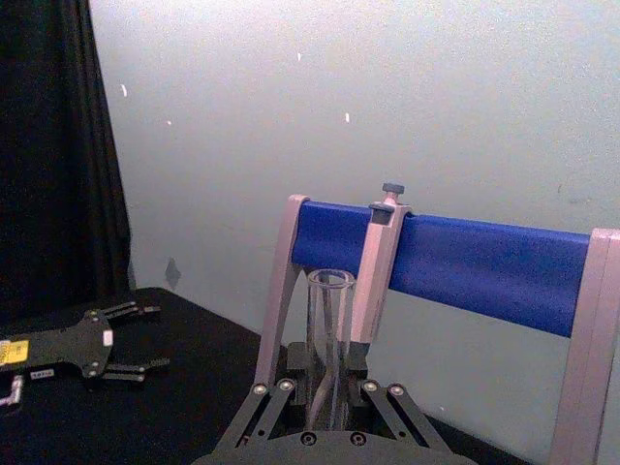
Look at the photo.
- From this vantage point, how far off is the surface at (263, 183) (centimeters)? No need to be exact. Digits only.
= 61
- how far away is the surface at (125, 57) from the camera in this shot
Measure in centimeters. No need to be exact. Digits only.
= 82
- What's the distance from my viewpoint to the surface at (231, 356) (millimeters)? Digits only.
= 601
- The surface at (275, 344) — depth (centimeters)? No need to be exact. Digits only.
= 40
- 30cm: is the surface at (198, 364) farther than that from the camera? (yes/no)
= yes
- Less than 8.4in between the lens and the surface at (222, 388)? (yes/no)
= no
